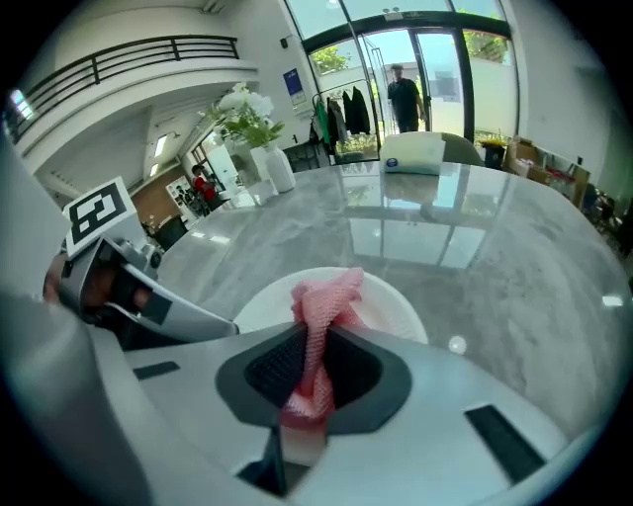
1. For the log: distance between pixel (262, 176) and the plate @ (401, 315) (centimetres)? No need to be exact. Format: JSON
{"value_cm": 362}
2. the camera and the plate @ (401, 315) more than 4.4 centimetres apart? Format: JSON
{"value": true}
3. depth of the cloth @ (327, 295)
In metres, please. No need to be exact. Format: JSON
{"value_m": 0.11}
